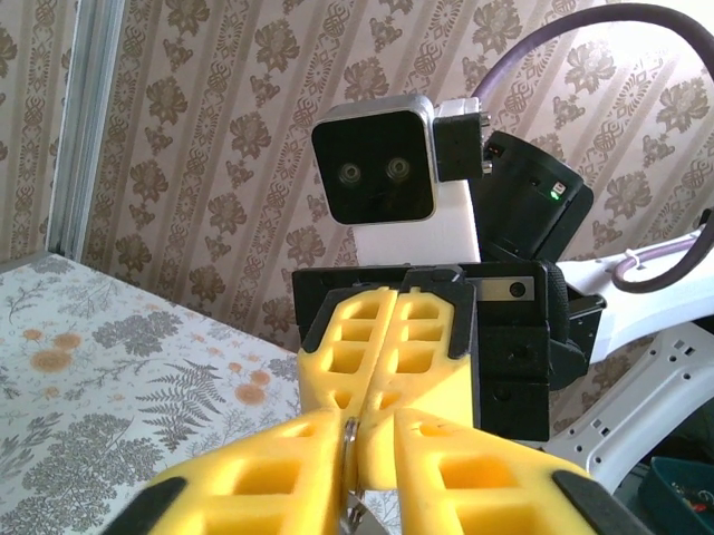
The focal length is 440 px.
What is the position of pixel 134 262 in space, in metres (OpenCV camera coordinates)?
(-0.405, -0.010, 0.773)

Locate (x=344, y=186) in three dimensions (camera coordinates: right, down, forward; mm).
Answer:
(-6, -30, 161)

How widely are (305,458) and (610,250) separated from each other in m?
0.72

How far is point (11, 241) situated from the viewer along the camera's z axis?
66.8 cm

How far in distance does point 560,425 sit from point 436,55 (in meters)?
0.66

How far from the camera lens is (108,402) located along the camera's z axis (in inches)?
19.29

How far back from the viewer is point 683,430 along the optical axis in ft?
2.50

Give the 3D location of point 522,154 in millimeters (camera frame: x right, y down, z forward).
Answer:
(83, -58, 221)

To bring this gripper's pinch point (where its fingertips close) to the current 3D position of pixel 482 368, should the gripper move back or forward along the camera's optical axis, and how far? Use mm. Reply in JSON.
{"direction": "forward", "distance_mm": 75}

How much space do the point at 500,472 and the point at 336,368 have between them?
0.211ft

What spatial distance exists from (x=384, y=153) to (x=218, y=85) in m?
0.61

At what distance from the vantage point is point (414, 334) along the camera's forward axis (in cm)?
13.0

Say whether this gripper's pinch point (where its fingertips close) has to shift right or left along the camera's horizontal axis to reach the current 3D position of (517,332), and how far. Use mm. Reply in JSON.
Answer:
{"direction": "right", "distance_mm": 58}

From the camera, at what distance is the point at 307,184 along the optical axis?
27.26 inches

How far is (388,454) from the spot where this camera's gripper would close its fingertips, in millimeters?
12

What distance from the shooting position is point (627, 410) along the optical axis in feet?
1.32

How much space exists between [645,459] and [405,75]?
2.445 feet

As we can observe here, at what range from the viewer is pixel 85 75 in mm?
653

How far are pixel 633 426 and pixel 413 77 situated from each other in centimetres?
51.2

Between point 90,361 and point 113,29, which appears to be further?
point 113,29

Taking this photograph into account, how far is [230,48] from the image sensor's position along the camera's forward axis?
25.26 inches

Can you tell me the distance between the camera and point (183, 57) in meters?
0.65

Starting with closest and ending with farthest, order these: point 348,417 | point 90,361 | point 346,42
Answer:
point 348,417
point 90,361
point 346,42

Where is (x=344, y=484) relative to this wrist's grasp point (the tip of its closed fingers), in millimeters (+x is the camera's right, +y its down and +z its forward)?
(-5, 13, 1)

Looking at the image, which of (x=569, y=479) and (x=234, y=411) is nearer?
(x=569, y=479)

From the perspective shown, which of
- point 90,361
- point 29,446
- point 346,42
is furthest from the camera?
point 346,42

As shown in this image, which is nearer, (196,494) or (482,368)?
(196,494)
